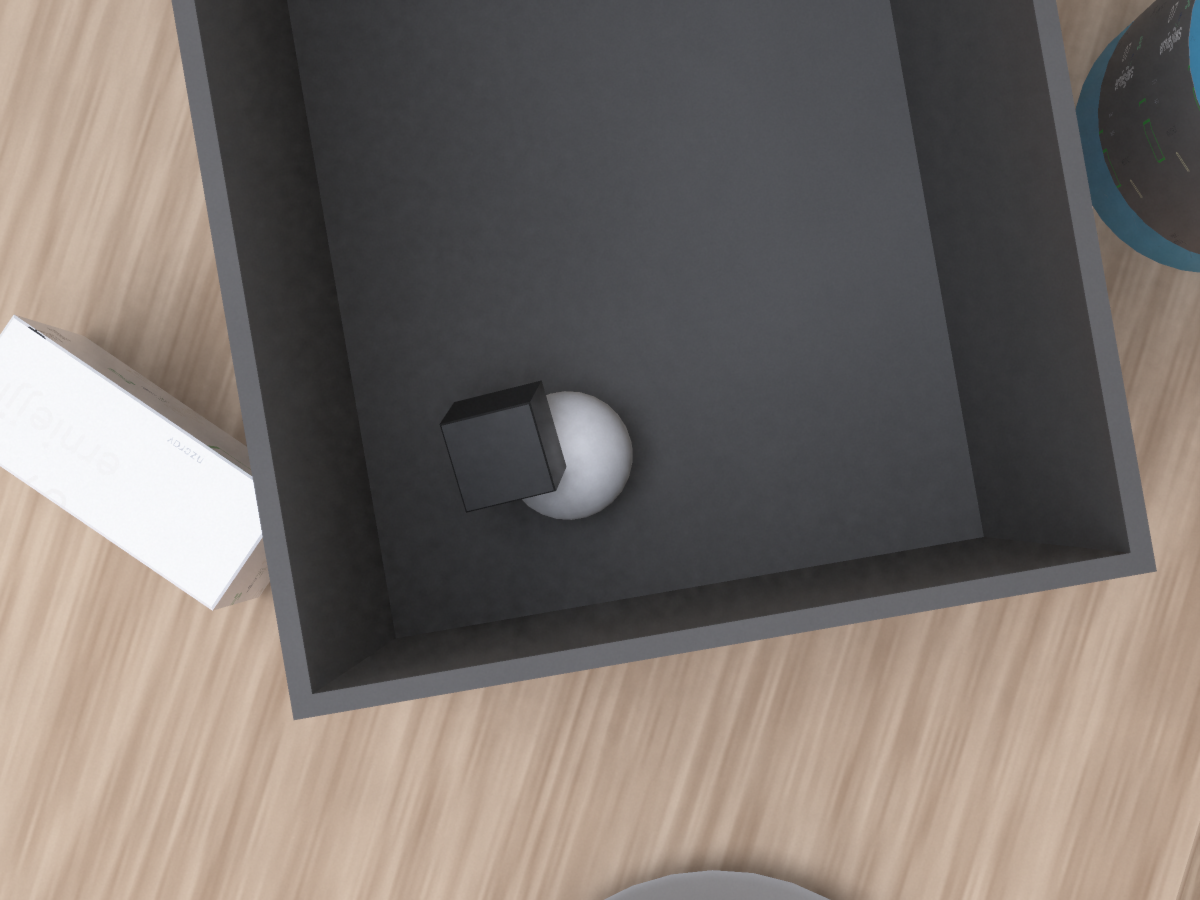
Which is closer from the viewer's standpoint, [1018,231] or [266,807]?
[1018,231]

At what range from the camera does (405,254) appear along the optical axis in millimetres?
772

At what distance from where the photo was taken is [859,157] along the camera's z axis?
2.534 feet

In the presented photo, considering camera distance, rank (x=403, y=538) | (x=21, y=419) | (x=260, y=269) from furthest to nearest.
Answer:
(x=403, y=538) > (x=21, y=419) > (x=260, y=269)

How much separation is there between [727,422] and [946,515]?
0.248 ft

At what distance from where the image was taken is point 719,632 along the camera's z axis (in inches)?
21.78

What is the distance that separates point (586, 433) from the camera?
2.406 ft

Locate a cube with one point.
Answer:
(503, 446)

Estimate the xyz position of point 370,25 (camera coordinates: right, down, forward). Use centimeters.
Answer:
(-7.3, -13.6, 77.4)

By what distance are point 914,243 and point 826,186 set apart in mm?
33

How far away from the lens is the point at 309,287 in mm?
695

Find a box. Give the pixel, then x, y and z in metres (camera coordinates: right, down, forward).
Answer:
[130,462], at (-0.132, 0.004, 0.682)

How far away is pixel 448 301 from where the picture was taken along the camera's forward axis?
0.772 metres

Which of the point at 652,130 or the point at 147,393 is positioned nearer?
the point at 147,393

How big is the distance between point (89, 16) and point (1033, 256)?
33.4cm

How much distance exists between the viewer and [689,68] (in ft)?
2.537

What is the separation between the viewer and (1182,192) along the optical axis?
67.8cm

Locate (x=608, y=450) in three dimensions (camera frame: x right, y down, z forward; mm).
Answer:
(3, 0, 736)

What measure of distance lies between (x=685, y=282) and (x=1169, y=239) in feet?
0.494
